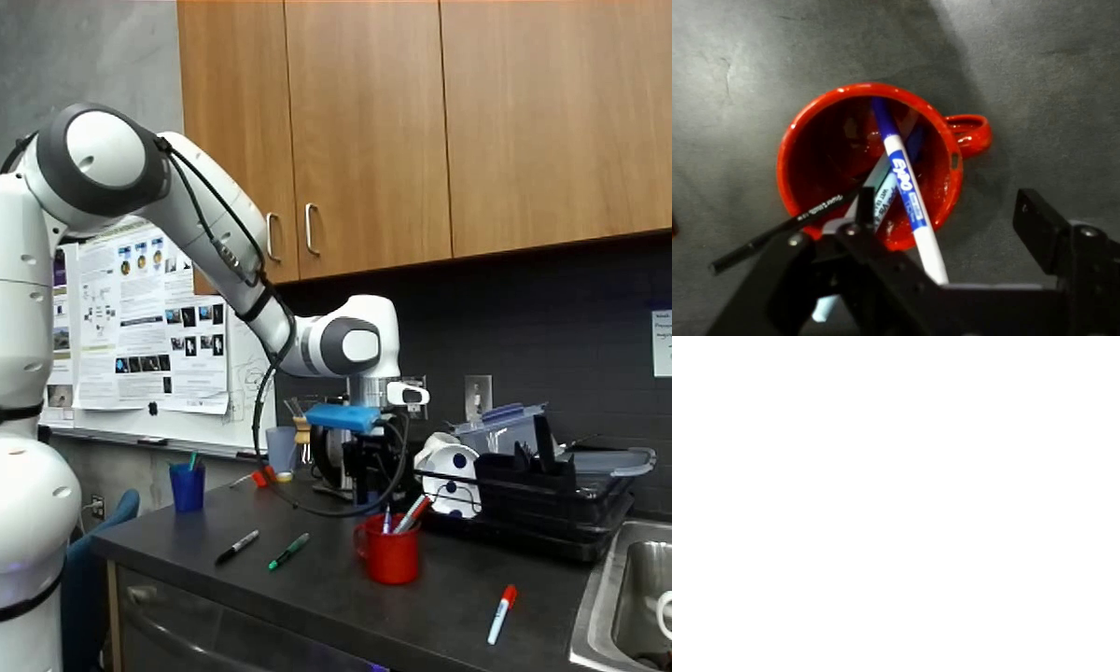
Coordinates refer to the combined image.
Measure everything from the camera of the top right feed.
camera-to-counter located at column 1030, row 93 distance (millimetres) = 238
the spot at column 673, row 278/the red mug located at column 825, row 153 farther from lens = spot at column 673, row 278
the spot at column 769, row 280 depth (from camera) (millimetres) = 92
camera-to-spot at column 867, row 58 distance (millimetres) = 229
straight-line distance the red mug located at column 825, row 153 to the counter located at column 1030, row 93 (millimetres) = 148
